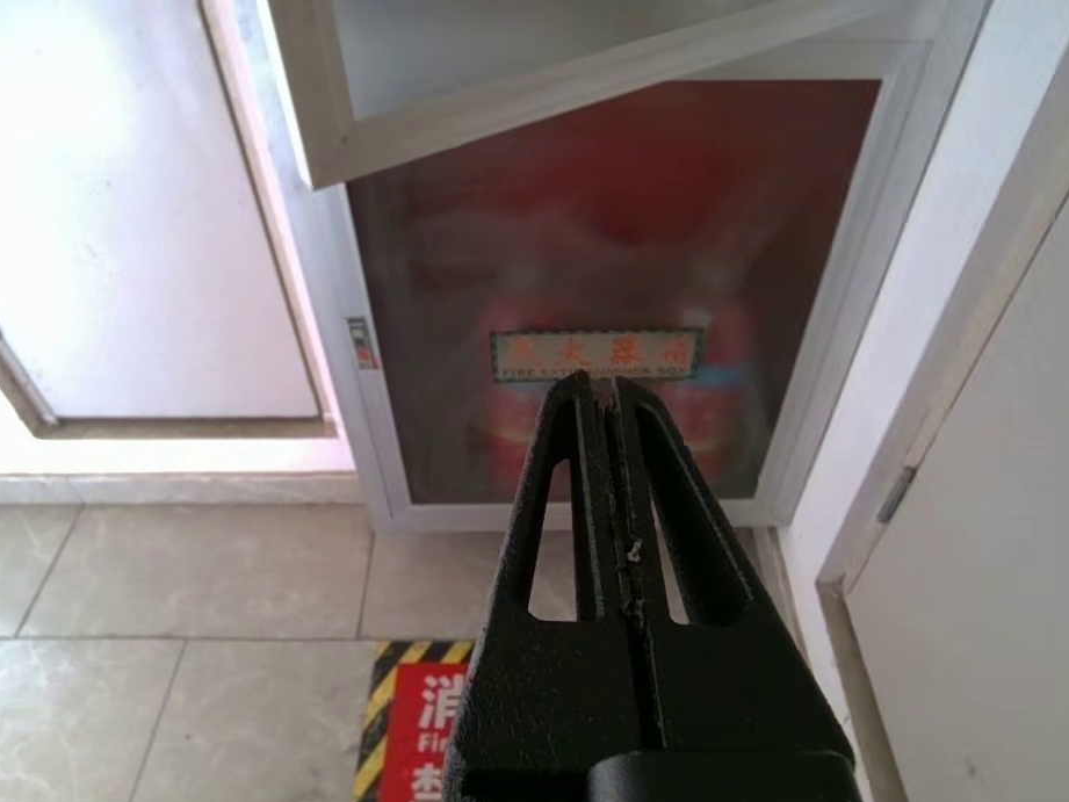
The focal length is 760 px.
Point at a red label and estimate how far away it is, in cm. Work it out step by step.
Location: (596, 353)
Opposite edges: (491, 357), (701, 353)
Size in pixels = sqrt((701 - 491)^2 + (357 - 353)^2) = 210 px
True size ≈ 28.3 cm
Depth = focal length * true size / size in pixels = 760 * 28.3 / 210 = 102.4 cm
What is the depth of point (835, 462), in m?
1.101
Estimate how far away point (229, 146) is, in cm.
103.7
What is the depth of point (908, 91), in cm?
76.5
